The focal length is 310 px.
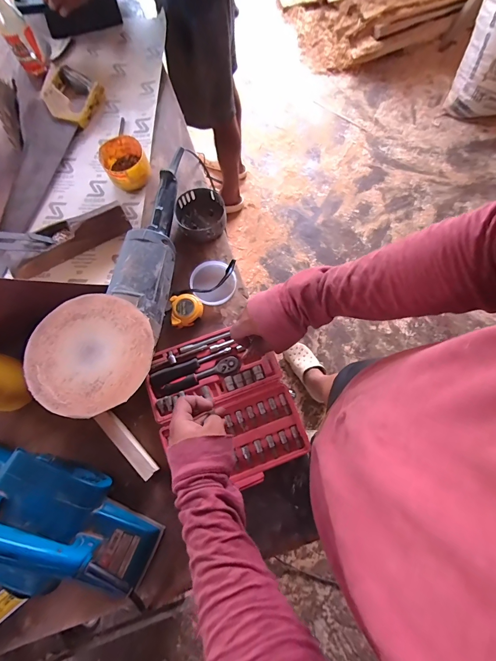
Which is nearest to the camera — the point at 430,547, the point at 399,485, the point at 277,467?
the point at 430,547

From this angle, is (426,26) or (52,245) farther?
(426,26)

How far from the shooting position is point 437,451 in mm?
227

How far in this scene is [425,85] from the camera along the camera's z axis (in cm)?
174.2

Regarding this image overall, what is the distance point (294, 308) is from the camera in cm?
45.6

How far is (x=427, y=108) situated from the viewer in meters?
1.699

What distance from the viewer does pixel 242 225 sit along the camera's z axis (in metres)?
1.565

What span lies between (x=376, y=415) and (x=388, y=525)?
0.121m

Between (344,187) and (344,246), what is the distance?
34.0cm

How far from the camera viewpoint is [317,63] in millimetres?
1787

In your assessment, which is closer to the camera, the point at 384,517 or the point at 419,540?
the point at 419,540

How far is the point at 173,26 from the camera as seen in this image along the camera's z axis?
872 millimetres

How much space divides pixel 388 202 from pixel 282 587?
175.0 centimetres

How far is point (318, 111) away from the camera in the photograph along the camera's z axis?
1716mm

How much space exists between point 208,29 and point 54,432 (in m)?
1.130

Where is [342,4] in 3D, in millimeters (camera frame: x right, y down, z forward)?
(526, -1810, 1724)

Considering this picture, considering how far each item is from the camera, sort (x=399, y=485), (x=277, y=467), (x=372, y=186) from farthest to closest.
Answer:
(x=372, y=186) > (x=277, y=467) > (x=399, y=485)

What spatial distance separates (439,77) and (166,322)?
2181 millimetres

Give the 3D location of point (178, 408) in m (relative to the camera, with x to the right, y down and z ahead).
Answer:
(-0.099, 0.110, 0.439)

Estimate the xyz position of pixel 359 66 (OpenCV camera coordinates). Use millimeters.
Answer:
(621, -1479, 1741)

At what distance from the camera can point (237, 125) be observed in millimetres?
1201

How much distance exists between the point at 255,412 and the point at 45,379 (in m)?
0.326

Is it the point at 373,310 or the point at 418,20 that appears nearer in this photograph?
the point at 373,310
